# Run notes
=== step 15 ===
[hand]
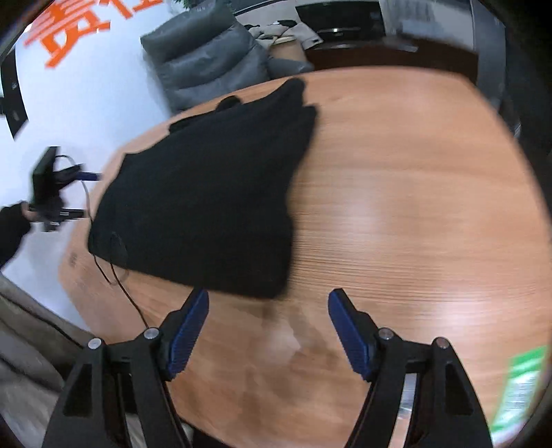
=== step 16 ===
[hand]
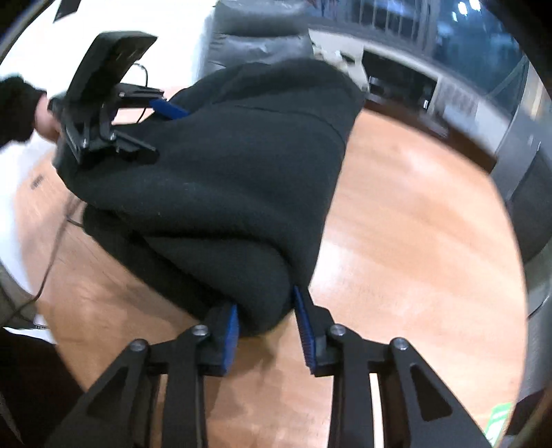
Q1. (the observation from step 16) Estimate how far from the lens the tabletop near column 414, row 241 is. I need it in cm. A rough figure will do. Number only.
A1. 18

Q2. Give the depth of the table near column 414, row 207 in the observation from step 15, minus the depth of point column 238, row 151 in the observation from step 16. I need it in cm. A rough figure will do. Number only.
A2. 5

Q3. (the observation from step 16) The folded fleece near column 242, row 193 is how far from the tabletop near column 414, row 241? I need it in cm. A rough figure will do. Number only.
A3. 18

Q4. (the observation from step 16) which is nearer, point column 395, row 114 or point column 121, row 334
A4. point column 121, row 334

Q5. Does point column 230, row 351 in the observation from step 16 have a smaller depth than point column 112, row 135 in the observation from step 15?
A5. Yes

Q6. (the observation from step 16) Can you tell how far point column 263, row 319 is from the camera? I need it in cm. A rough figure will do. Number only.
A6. 10

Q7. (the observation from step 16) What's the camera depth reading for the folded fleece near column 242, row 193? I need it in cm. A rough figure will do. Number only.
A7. 12

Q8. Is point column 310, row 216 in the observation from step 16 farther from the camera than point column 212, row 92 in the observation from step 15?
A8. No

